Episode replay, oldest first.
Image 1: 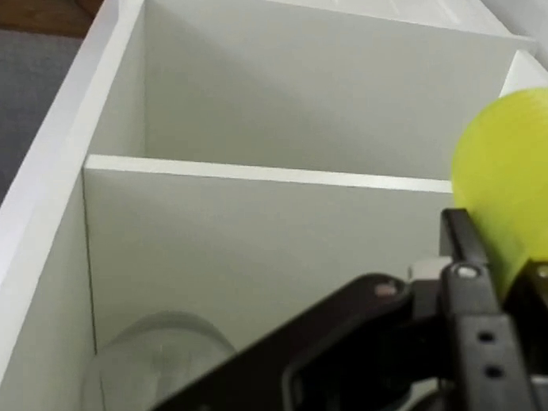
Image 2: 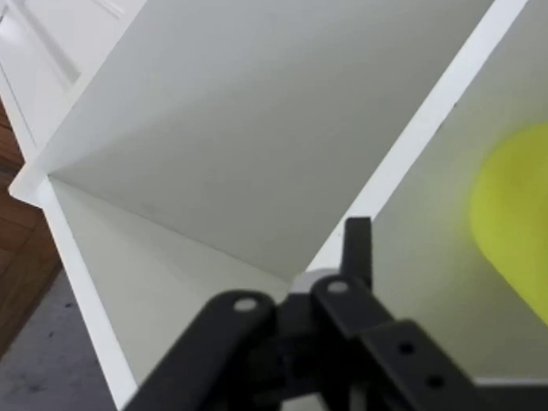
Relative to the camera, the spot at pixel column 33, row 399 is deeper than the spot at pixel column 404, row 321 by 140.5 cm.
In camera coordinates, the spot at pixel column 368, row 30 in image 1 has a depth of 53.5 cm.
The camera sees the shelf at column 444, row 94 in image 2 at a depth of 18.6 cm.
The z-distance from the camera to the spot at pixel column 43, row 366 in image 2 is 146.8 cm.
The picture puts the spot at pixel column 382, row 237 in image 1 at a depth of 35.1 cm.
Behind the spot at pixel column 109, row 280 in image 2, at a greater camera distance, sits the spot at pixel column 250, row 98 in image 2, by 13.0 cm.
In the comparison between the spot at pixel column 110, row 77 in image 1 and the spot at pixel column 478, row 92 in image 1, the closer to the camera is the spot at pixel column 110, row 77 in image 1.
